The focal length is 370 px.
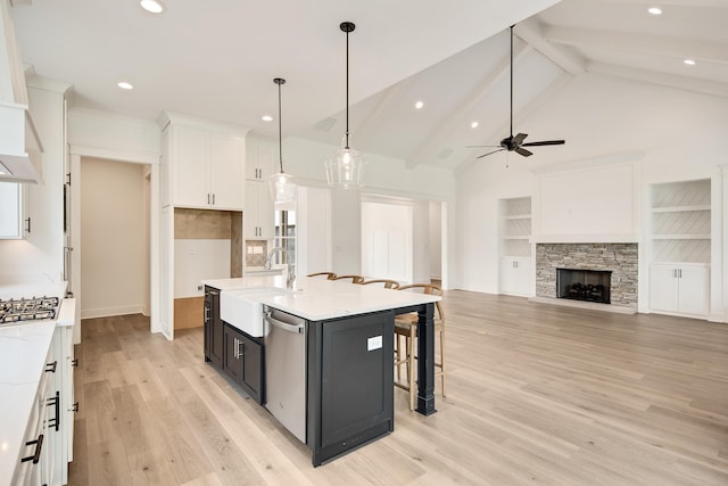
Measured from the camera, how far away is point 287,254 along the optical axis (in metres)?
3.37

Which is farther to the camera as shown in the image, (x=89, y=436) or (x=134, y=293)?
(x=134, y=293)

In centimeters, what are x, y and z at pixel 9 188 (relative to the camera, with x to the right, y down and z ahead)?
(-274, -42, 289)

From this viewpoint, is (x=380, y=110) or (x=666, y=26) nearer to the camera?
(x=666, y=26)

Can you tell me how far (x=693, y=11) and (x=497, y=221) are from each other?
5164 mm

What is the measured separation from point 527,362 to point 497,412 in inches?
52.4

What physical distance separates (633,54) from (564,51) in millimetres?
1256

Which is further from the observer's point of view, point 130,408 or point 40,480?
point 130,408

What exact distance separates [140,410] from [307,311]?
1777 mm

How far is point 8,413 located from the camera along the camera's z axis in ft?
2.98

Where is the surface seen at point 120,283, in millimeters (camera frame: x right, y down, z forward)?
(-4059, 681, 6223)

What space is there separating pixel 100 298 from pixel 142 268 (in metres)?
0.76

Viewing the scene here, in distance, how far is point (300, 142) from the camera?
686 centimetres

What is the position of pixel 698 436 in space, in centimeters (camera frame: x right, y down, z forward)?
(222, 128, 248)

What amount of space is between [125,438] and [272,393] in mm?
968

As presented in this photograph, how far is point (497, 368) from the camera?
3797 mm

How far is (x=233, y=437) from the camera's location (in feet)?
8.15

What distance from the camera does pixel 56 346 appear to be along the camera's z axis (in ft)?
6.13

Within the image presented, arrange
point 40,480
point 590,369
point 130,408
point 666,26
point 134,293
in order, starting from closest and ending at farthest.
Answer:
point 40,480
point 130,408
point 590,369
point 666,26
point 134,293

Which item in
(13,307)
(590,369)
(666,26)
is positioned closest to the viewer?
(13,307)

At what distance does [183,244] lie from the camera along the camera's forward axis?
17.9ft

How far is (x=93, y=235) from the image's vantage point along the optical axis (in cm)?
598

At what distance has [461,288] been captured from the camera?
963 centimetres
